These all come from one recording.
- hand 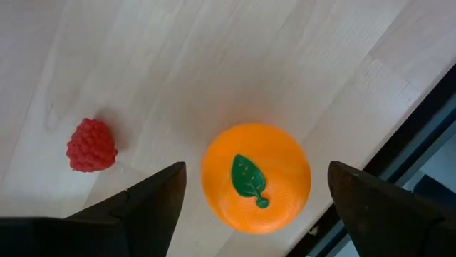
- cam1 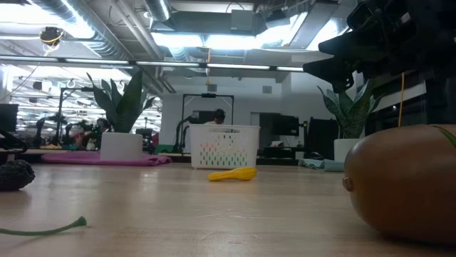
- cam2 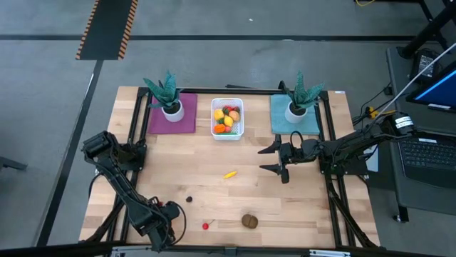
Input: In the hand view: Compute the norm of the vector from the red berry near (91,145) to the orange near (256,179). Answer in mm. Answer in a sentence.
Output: distance from the red berry near (91,145) to the orange near (256,179) is roughly 83mm
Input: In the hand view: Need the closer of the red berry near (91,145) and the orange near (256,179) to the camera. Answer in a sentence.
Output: Comparing the red berry near (91,145) and the orange near (256,179), the smaller distance from the camera belongs to the orange.
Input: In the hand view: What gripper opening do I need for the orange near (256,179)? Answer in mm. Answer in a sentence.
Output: The physical width of the orange near (256,179) comes out to 43mm.
